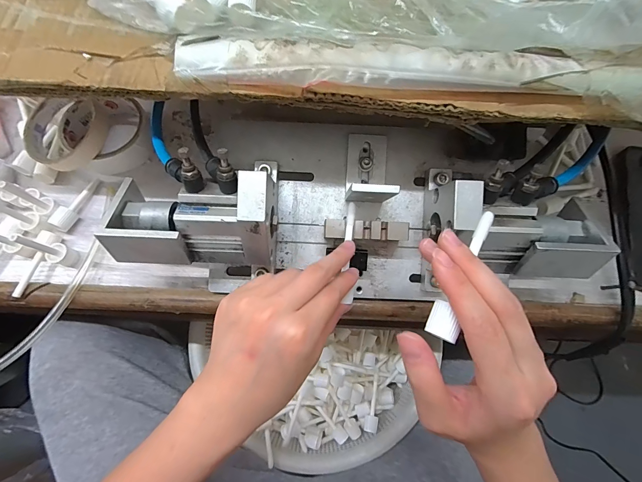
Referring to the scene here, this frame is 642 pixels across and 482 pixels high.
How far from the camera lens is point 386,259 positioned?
29.6 centimetres

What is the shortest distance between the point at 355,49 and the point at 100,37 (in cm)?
18.3

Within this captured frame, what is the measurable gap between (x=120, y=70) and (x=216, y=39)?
0.234ft

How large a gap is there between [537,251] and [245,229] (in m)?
0.216

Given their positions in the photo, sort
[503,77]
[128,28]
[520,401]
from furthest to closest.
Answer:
[128,28], [503,77], [520,401]

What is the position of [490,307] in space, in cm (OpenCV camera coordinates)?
(9.0, 3.5, 16.8)

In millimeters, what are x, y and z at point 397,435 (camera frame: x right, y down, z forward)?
(102, 260, 424)

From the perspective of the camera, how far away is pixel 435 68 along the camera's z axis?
0.198 meters

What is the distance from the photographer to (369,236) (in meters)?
0.264

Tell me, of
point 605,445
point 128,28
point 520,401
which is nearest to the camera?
point 520,401

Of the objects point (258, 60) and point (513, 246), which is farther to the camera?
point (513, 246)

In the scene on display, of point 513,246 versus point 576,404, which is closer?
point 513,246

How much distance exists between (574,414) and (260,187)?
1293 mm

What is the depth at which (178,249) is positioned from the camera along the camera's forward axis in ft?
0.793

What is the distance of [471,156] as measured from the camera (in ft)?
0.928

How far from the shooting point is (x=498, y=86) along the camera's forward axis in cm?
20.0

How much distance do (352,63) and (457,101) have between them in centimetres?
7.4

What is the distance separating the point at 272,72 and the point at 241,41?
0.033m

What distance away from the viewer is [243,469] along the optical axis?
36.6 cm

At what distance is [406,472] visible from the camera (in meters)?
0.383

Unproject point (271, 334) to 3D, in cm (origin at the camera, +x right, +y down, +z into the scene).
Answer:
(-2.9, 5.4, 18.3)

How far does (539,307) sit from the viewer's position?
30.5 centimetres

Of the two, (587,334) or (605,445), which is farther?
(605,445)
